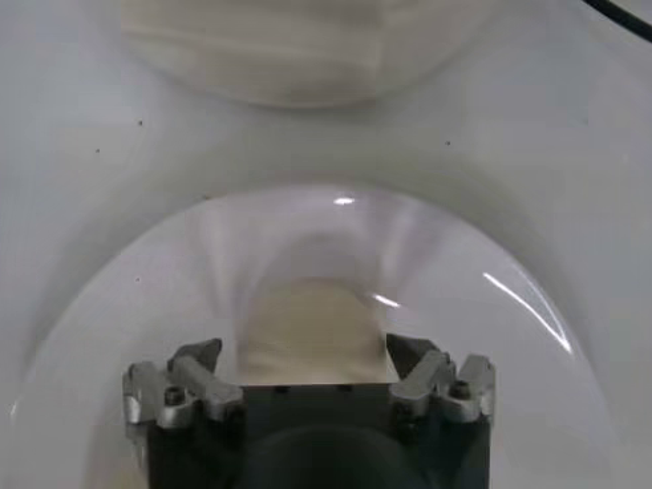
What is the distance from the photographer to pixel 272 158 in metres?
0.269

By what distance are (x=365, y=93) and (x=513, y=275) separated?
0.141 metres

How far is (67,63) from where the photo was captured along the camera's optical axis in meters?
0.259

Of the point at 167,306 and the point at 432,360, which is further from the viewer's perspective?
the point at 167,306

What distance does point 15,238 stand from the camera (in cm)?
24.1

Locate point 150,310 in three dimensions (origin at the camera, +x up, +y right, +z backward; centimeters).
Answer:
(-3.5, -9.5, -23.1)

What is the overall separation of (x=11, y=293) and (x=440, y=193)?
26.0 centimetres

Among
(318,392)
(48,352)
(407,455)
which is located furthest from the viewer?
(48,352)

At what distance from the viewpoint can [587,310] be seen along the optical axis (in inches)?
11.06

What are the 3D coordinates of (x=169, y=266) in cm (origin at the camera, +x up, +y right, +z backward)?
(-1.2, -8.5, -23.3)

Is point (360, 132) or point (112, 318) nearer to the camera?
point (112, 318)

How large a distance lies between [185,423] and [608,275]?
0.269 m

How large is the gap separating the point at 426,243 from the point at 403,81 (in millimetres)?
107

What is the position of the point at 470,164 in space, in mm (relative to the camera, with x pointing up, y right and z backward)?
(51, 91, -285)

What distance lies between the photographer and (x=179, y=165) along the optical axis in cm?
26.0

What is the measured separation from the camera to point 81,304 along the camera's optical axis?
0.718 feet

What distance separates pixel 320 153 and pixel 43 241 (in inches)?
6.76

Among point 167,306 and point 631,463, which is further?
point 631,463

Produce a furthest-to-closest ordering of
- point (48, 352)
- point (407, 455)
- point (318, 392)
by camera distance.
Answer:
point (48, 352) > point (318, 392) > point (407, 455)

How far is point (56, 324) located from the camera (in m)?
0.216

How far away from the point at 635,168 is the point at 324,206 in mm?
210

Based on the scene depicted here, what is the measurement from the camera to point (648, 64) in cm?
31.3

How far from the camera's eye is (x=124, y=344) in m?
0.227
